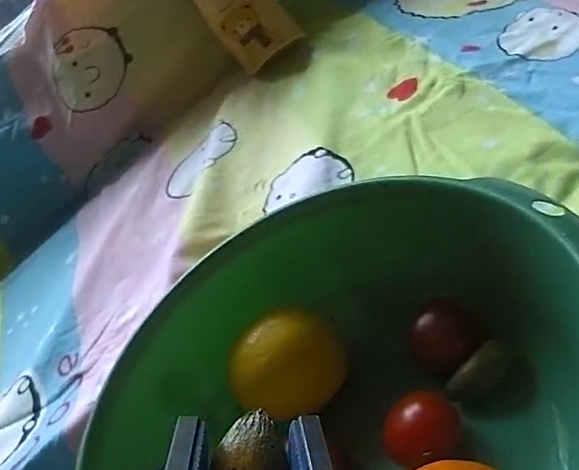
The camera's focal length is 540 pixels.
How far away from the viewer does the surface at (559, 419) sit? [inches] Write numbers in words. Seven inches
Between the surface at (230, 354) and the surface at (125, 261), what's the distance? [inches] Write numbers in words. Eight inches
Give the pixel coordinates of a lemon. (288, 357)
